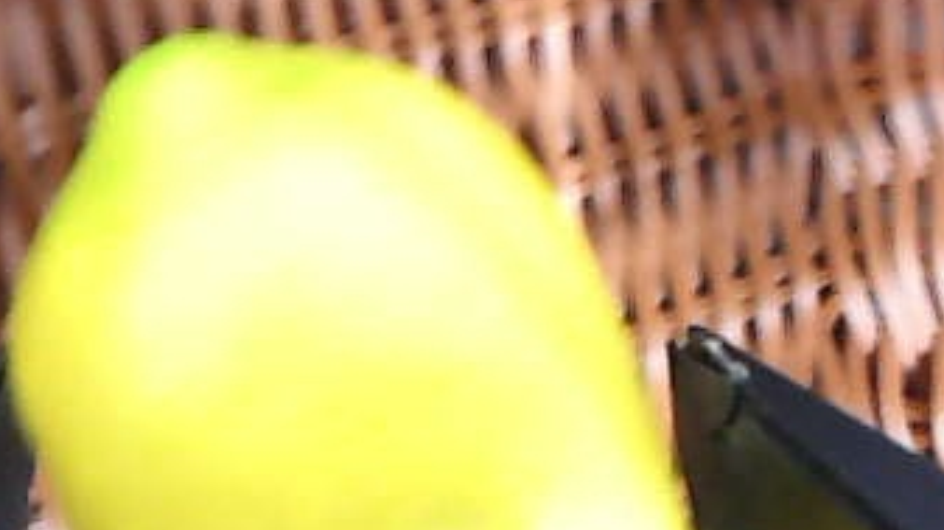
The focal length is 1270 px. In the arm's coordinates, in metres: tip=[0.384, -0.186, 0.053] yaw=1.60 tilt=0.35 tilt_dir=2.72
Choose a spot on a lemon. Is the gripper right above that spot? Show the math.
Lemon: pixel (337, 416)
Spot straight below the gripper: (373, 422)
Gap right in the image: about -0.007 m
Gap up in the image: about 0.008 m
Image right, in the arm's axes = (cos(yaw), sin(yaw)) = (cos(1.60), sin(1.60)) = (-0.029, 1.000)
Image up, in the arm's axes = (-sin(yaw), cos(yaw)) = (-1.000, -0.029)
Move = gap right * image right + gap up * image up = -0.007 * (-0.029, 1.000) + 0.008 * (-1.000, -0.029) = (-0.008, -0.007) m
Target = tip + move = (0.384, -0.186) + (-0.008, -0.007) = (0.376, -0.193) m
Distance to move = sqrt((-0.008)^2 + (-0.007)^2) = 0.011 m
Lined up (within 0.02 m)? 0.011 < 0.02, so yes
